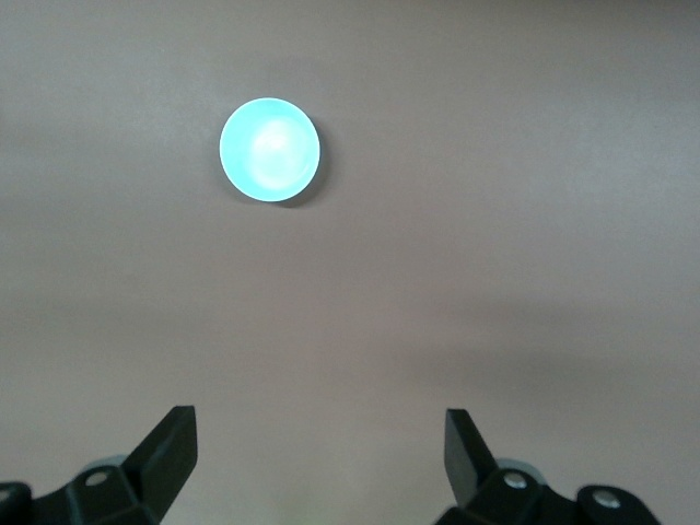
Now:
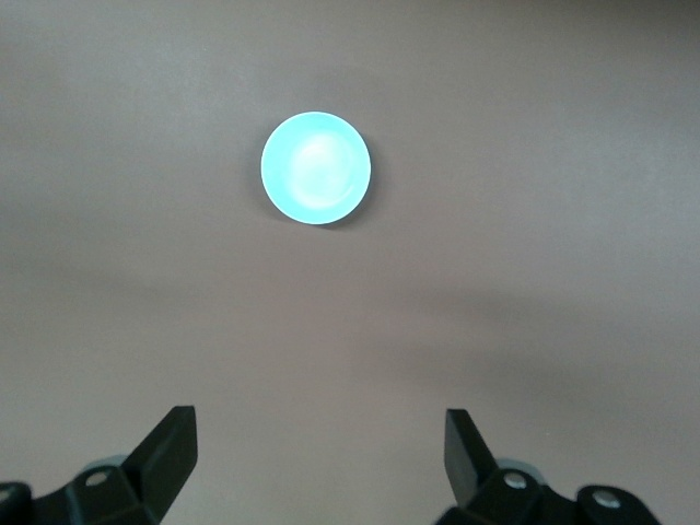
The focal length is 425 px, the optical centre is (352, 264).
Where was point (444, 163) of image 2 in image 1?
[390, 138]
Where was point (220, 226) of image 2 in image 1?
[189, 212]
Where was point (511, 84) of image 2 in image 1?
[445, 61]
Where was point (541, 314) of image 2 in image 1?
[493, 273]
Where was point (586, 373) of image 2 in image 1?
[541, 327]
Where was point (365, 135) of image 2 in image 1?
[314, 117]
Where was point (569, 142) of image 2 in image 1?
[503, 111]
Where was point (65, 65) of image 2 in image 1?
[37, 73]
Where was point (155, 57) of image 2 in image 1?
[119, 61]
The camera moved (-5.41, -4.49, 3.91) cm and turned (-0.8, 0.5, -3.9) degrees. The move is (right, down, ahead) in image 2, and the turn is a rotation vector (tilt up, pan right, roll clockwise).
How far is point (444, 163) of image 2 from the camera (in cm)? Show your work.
Same point in image 1: (390, 138)
Lens distortion: small
Without the rotation = (390, 138) rotated by (0.8, -0.5, 3.9) degrees = (395, 134)
Shift in x = 395 - 444 = -49 px
Pixels from centre = 395 - 352 = 43 px
Depth = (focal length · move right - pixels from centre · move ahead) / shift = (425 · (-5.41) - 43 · 3.91) / (-49) = (-2299.25 - 168.13) / (-49) = -2467.38 / (-49) = 50.4 cm
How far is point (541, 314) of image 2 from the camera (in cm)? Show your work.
Same point in image 1: (493, 273)
Lens distortion: small
Without the rotation = (493, 273) rotated by (0.8, -0.5, 3.9) degrees = (488, 276)
Shift in x = 488 - 541 = -53 px
Pixels from centre = 488 - 352 = 136 px
Depth = (focal length · move right - pixels from centre · move ahead) / shift = (425 · (-5.41) - 136 · 3.91) / (-53) = (-2299.25 - 531.76) / (-53) = -2831.01 / (-53) = 53.4 cm
